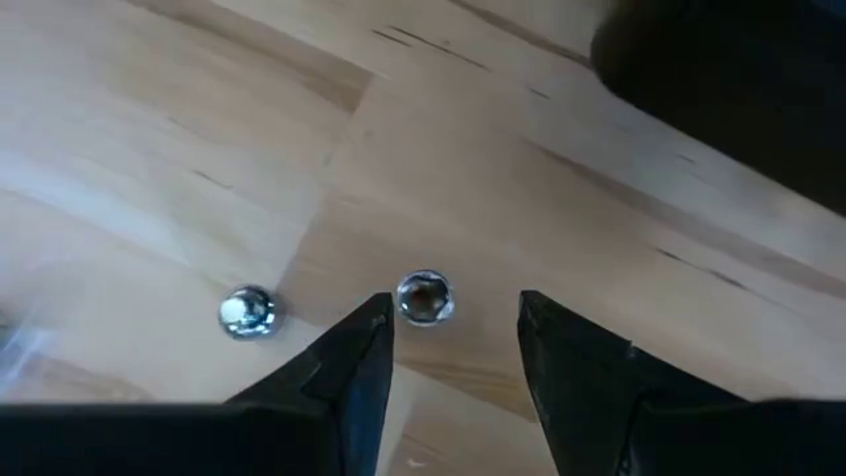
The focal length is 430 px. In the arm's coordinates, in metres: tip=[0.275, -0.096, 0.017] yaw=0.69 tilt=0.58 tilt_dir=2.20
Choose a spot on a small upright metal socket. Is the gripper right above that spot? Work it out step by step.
Small upright metal socket: pixel (423, 296)
Where the gripper would land: (451, 312)
Offset right in the image ≈ -0.009 m
Offset up in the image ≈ 0.005 m
Image right, in the arm's axes = (cos(yaw), sin(yaw)) = (cos(0.69), sin(0.69)) = (0.771, 0.637)
Image up, in the arm's axes = (-sin(yaw), cos(yaw)) = (-0.637, 0.771)
Move = offset right × image right + offset up × image up = -0.009 × (0.771, 0.637) + 0.005 × (-0.637, 0.771) = (-0.010, -0.002) m
Target = tip + move = (0.275, -0.096) + (-0.010, -0.002) = (0.265, -0.098) m
Distance to move = √((-0.010)² + (-0.002)²) = 0.010 m
Lined up (within 0.02 m)? 0.010 < 0.02, so yes
